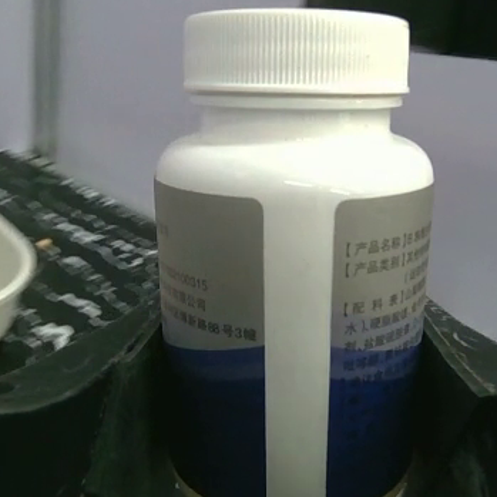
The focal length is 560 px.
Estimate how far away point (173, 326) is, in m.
0.096
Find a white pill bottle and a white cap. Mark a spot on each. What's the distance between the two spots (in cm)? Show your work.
White pill bottle: pixel (294, 204), depth ≈ 8.1 cm
White cap: pixel (319, 51), depth ≈ 8.1 cm
Gap in the image plane ≈ 2.3 cm
Depth gap = 8.1 - 8.1 = 0.0 cm
Distance = √(gap in the image plane² + depth gap²) = √(2.3² + 0.0²) = 2.3 cm
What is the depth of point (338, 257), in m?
0.084
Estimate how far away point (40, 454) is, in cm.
5.9
